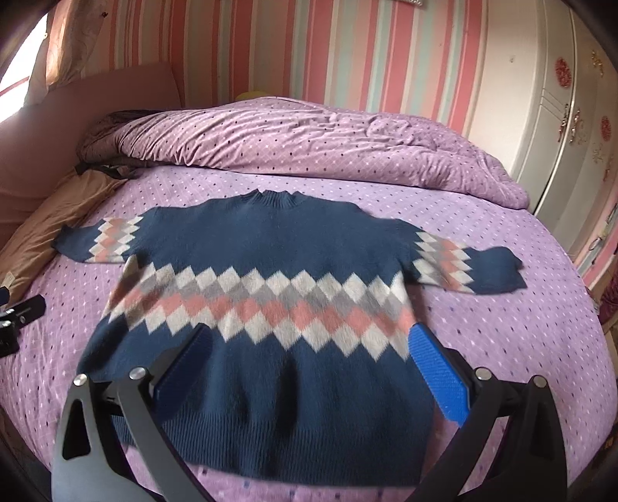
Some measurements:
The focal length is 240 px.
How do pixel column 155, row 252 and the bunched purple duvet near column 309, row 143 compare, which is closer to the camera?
pixel column 155, row 252

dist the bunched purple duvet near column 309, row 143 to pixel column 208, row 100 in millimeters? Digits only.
1263

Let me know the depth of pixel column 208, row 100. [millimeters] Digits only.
1366

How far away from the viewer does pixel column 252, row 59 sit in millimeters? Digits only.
1163

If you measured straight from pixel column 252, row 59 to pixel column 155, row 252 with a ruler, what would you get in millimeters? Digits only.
1498

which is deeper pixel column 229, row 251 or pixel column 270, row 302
pixel column 229, row 251

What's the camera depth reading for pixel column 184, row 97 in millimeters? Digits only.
1335

